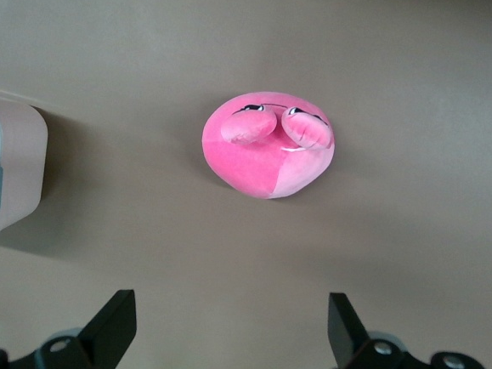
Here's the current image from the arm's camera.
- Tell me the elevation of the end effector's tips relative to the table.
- 0.39 m
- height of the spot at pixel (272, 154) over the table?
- 0.14 m
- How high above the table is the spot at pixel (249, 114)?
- 0.18 m
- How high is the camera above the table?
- 0.54 m
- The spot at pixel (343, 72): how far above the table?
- 0.00 m
